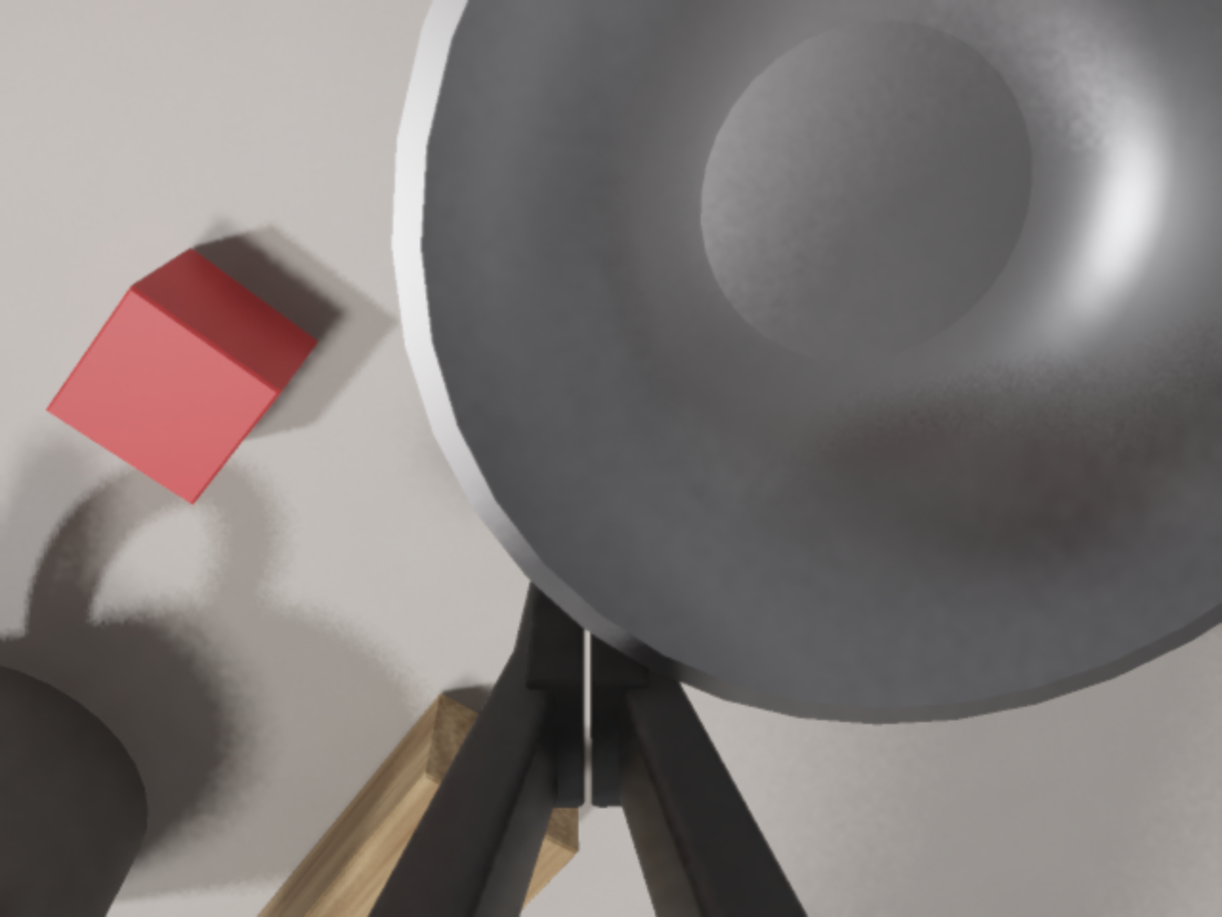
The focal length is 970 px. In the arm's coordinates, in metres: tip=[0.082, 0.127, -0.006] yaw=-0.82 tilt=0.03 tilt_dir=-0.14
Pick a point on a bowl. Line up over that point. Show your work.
Bowl: pixel (831, 333)
Going straight down, the gripper lands at: (586, 565)
Gap right in the picture: about 0.040 m
Gap up in the picture: about 0.046 m
Picture right, in the arm's axes = (cos(yaw), sin(yaw)) = (cos(-0.82), sin(-0.82)) = (0.682, -0.731)
Picture up, in the arm's axes = (-sin(yaw), cos(yaw)) = (0.731, 0.682)
Move = gap right * picture right + gap up * picture up = 0.040 * (0.682, -0.731) + 0.046 * (0.731, 0.682) = (0.061, 0.002) m
Target = tip + move = (0.082, 0.127) + (0.061, 0.002) = (0.143, 0.129) m
Length of the move = sqrt(0.061^2 + 0.002^2) = 0.061 m
Lined up already (within 0.02 m)? 0.061 >= 0.02, so no
